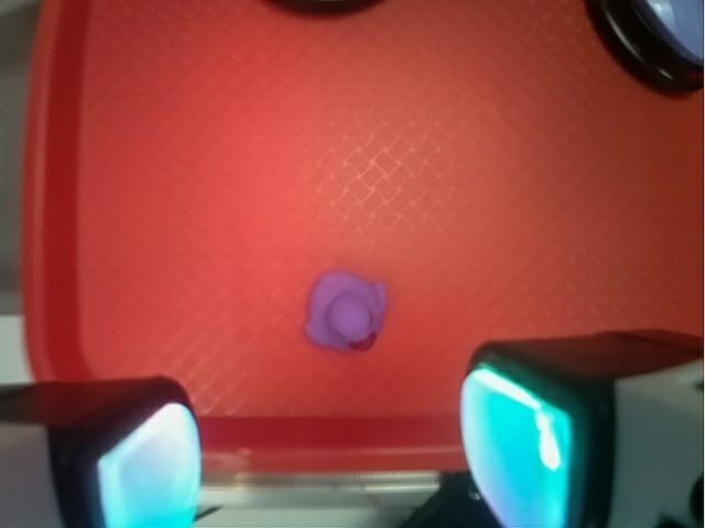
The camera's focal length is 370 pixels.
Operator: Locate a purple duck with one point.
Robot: [346, 312]
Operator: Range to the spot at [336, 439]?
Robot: 150 millimeters
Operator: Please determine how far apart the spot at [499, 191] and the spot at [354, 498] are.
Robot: 153 millimeters
